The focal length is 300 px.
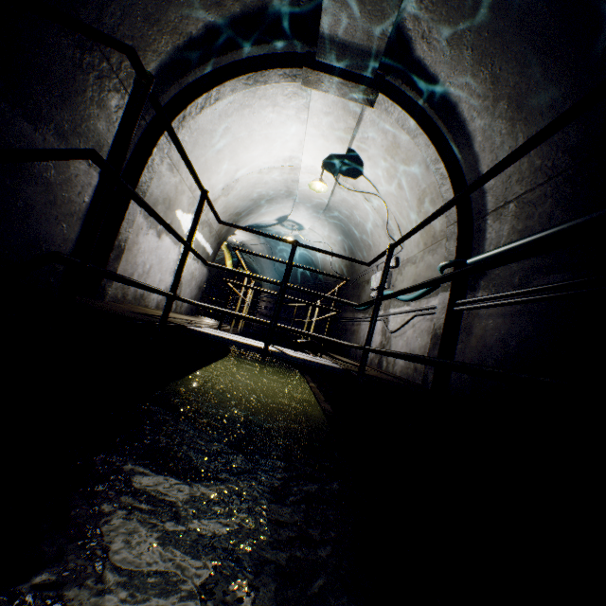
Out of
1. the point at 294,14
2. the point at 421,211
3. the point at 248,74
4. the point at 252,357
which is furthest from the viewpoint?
the point at 252,357

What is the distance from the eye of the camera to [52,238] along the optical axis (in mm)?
2969

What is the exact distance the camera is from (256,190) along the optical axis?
24.8ft

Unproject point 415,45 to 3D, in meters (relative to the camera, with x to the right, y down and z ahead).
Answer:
(1.30, -2.98, 3.51)

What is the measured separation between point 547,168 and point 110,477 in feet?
14.5

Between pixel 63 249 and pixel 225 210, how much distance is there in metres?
4.72

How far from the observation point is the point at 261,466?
2.69 meters

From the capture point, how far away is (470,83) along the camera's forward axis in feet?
11.1

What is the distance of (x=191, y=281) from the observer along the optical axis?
291 inches

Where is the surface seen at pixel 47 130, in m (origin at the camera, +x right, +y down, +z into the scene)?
(-2.18, -1.48, 2.59)

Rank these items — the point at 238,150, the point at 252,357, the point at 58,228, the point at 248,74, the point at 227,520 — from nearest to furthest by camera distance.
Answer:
the point at 227,520 < the point at 58,228 < the point at 248,74 < the point at 238,150 < the point at 252,357

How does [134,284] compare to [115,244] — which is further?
[115,244]

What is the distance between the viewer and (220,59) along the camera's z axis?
3814 millimetres

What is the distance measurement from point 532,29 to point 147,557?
4688 millimetres

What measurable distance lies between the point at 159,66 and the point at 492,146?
388cm

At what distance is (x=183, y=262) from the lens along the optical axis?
2.65m

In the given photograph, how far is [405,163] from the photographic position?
199 inches

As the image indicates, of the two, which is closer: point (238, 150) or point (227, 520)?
point (227, 520)

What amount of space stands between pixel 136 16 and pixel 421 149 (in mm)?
3570

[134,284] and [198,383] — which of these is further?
[198,383]

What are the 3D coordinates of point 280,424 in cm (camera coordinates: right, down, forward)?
(-30, 163, 405)

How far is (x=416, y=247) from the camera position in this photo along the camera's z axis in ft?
18.5

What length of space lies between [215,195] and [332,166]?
2567 mm
